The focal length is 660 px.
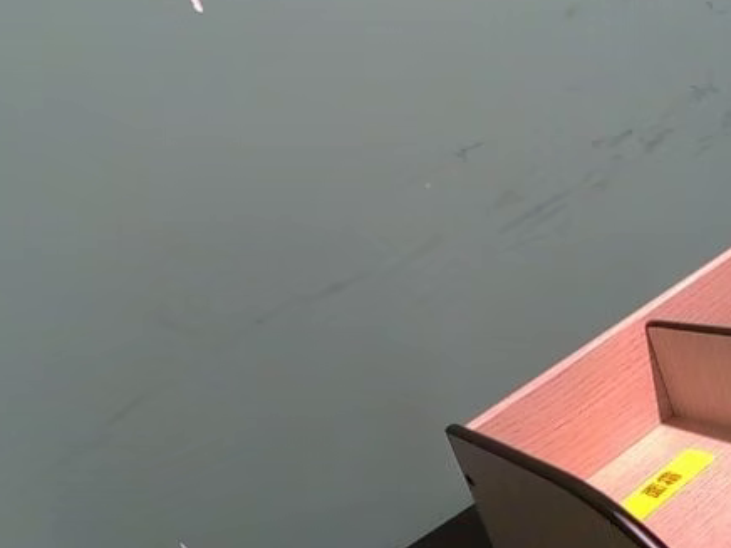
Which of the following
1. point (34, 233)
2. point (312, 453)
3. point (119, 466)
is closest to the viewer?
point (34, 233)

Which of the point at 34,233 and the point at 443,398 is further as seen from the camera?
the point at 443,398

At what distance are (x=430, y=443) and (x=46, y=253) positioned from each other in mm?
264

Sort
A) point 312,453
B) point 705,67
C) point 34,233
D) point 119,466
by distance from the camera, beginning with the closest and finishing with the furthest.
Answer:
1. point 34,233
2. point 119,466
3. point 312,453
4. point 705,67

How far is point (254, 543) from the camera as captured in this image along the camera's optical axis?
0.416 meters

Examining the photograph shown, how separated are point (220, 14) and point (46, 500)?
0.288 metres

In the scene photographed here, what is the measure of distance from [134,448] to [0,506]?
78 millimetres

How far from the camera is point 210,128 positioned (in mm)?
363

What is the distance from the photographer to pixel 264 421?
40.5 cm

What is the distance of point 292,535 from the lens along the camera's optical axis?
1.390 ft

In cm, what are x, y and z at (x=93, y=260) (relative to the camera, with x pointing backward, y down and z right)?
(-35.6, -0.7, -14.7)

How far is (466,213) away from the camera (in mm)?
422

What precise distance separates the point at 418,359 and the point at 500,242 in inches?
3.68

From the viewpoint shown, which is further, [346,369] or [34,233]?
[346,369]

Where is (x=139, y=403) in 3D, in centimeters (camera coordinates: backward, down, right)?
(-37.9, 7.4, -13.0)

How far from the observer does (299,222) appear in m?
0.389

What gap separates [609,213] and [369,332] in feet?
0.616

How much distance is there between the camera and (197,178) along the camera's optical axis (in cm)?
36.6

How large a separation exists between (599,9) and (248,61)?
0.229 meters

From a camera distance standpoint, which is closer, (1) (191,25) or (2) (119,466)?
(1) (191,25)

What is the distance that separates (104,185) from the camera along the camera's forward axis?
351mm

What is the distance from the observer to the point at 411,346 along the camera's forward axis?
1.400ft

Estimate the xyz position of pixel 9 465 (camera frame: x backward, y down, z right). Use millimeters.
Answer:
(-362, 106, -198)
